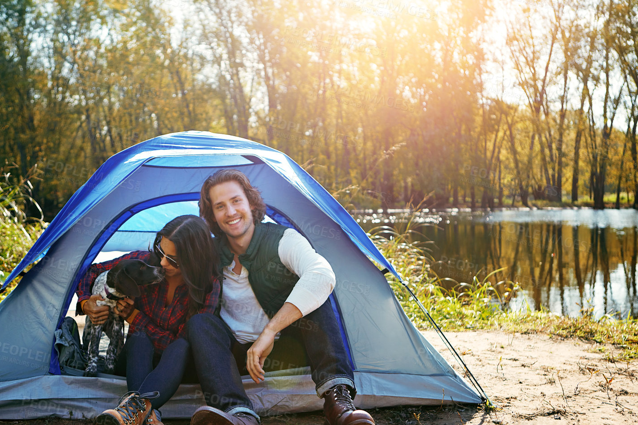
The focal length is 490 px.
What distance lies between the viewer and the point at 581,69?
613 inches

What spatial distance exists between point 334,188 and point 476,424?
4.96 m

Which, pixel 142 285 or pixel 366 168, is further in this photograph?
pixel 366 168

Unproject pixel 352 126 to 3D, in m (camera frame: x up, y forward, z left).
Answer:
(3.17, 18.51, -1.21)

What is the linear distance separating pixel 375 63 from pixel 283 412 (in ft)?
54.1

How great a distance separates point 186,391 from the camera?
2.33 meters

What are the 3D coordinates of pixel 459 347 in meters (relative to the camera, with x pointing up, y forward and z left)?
(-1.00, 3.65, -1.03)

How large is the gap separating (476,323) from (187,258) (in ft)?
10.1

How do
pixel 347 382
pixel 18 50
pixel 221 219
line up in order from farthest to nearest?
1. pixel 18 50
2. pixel 221 219
3. pixel 347 382

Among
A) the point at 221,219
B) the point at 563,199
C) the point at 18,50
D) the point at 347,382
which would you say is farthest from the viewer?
the point at 563,199

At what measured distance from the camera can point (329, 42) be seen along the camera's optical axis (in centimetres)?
1598

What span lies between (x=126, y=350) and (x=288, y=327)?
2.44ft

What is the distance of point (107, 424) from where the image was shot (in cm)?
164

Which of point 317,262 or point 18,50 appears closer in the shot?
point 317,262

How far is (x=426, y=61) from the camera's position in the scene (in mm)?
17338

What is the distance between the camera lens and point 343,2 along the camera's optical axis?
49.7 feet

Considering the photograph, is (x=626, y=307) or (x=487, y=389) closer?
(x=487, y=389)

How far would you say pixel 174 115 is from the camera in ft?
56.9

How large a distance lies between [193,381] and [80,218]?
0.96 metres

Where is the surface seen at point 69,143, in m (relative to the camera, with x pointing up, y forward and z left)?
(2.74, 19.13, 9.91)

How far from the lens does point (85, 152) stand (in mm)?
19531

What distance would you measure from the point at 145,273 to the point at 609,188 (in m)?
22.9

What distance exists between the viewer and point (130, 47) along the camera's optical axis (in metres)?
16.9
